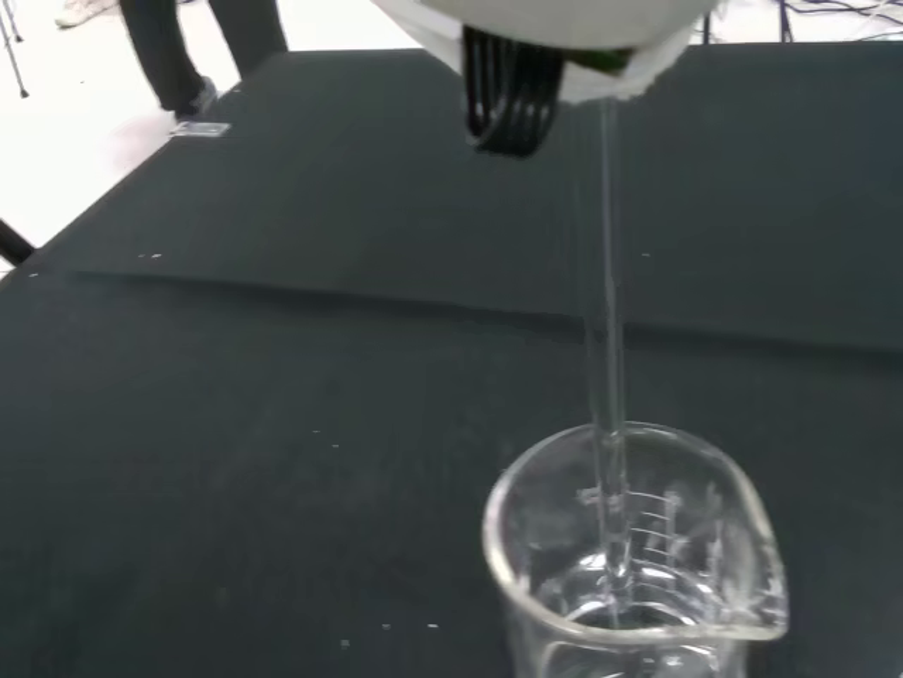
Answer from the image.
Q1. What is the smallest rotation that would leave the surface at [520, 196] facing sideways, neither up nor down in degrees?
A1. 90 degrees

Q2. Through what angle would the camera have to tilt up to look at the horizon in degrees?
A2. 39 degrees

